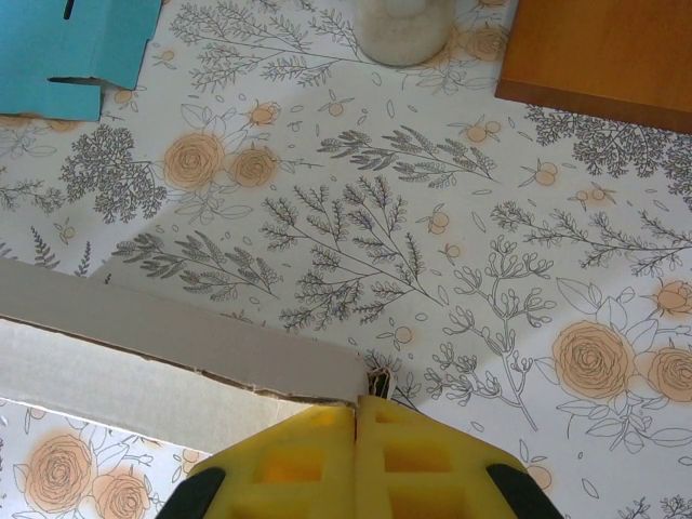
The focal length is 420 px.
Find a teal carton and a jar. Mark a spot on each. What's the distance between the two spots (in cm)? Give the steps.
Teal carton: pixel (61, 45), depth ≈ 28.8 cm
Jar: pixel (400, 32), depth ≈ 25.1 cm
Difference across the image ≈ 23.0 cm
Depth difference = 28.8 - 25.1 = 3.7 cm
Total distance = √(difference across the image² + depth difference²) = √(23.0² + 3.7²) = 23.3 cm
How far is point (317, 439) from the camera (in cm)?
7.2
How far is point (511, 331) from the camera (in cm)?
22.4
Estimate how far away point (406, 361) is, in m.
0.226
